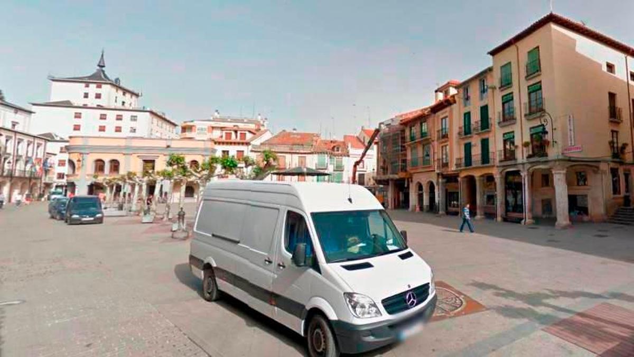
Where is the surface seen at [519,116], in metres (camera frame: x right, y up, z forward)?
(15.37, 4.74, 21.80)

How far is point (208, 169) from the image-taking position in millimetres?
18312

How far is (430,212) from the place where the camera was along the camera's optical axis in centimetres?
3300

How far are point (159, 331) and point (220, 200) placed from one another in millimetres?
2597

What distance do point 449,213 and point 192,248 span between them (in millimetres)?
28853

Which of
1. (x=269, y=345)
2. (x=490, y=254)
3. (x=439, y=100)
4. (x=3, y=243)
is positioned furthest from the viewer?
(x=439, y=100)

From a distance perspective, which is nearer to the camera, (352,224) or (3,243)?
(352,224)

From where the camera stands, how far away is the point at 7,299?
584cm

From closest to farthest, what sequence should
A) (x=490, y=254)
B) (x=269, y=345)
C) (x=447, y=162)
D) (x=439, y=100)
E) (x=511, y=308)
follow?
(x=269, y=345) → (x=511, y=308) → (x=490, y=254) → (x=447, y=162) → (x=439, y=100)

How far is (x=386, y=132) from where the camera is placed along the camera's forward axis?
1603 inches

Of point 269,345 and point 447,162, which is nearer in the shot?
point 269,345

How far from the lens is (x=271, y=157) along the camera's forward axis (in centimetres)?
1745

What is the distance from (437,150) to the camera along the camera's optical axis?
103 feet

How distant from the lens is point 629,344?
4.07 meters

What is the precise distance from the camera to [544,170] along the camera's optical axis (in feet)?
74.5

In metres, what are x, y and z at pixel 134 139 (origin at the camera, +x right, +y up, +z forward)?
(-29.77, 6.38, 46.75)

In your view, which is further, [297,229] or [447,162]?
[447,162]

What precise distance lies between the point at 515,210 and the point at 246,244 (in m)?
26.4

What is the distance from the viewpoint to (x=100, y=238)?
44.4 ft

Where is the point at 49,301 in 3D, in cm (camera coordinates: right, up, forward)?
(-539, -247, 577)

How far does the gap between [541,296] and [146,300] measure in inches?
323

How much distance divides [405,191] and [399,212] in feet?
26.4

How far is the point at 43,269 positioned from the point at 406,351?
9855mm
